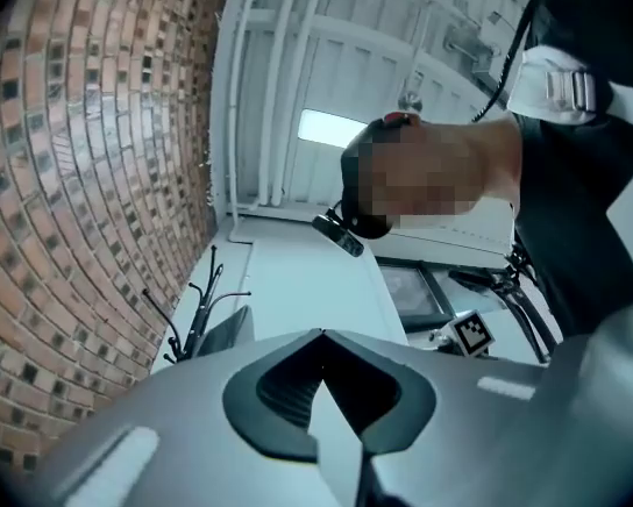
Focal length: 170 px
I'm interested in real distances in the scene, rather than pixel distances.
| the point at [292, 218] / the point at [179, 263] distance | 106.6 cm. |
| more remote of the point at [248, 238] and the point at [279, 216] | The point at [279, 216]. |
| closest to lens, the point at [203, 275] or the coat rack | The coat rack. |
| tape measure (x, y) | Can't see any tape measure. |
